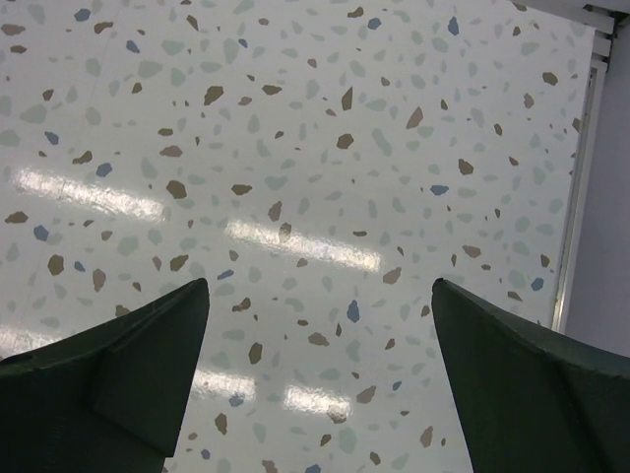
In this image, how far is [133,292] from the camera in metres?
0.363

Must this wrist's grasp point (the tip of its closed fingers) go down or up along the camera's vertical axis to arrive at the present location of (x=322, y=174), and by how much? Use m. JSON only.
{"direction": "up", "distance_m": 0.086}

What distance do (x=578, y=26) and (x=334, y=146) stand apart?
32.3cm

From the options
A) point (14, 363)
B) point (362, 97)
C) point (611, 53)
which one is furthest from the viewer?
point (611, 53)

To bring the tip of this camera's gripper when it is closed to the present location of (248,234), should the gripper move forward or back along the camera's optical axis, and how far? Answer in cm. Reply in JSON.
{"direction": "forward", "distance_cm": 23.1}

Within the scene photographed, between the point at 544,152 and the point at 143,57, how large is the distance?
0.434 meters

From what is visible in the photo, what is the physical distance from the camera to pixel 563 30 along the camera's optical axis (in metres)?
0.438

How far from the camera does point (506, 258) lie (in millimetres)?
408

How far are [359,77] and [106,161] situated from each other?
267 mm

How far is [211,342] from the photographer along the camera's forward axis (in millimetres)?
367

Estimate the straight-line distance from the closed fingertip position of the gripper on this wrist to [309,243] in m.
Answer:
0.237

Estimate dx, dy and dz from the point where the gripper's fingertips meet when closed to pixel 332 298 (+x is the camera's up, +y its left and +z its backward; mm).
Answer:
(-37, -11, -234)

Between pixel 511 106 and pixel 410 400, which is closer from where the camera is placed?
pixel 410 400

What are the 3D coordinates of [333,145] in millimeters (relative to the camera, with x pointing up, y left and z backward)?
(99, -11, -397)

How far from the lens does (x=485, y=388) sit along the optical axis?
10.2 cm

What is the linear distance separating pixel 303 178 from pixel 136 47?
21.2cm

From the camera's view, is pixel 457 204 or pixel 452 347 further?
pixel 457 204

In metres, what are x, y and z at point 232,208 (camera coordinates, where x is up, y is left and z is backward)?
(0.034, 0.088, -0.380)

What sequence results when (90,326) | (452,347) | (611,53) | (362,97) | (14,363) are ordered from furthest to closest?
(611,53)
(362,97)
(90,326)
(452,347)
(14,363)

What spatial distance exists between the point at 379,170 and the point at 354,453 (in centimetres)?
28.1

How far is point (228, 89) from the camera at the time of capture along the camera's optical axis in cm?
39.0

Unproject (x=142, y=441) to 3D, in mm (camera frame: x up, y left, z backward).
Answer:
(-50, 45, -96)

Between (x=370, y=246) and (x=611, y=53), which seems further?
(x=611, y=53)

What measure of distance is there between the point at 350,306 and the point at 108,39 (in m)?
0.358

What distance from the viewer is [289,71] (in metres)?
0.398

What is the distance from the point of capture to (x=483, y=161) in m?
0.414

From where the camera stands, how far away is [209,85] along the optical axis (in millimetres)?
388
